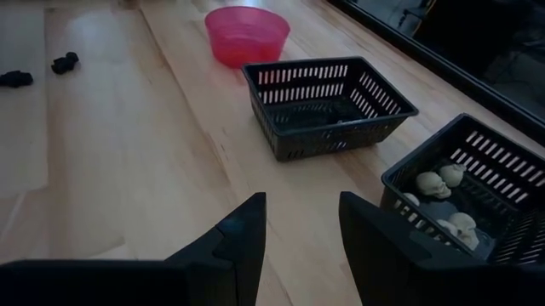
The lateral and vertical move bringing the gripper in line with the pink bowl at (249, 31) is 53 mm to the left and 84 mm up.
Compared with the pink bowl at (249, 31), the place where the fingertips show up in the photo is lower.
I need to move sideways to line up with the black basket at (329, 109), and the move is 56 mm to the right.
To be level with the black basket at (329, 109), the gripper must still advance 244 mm.
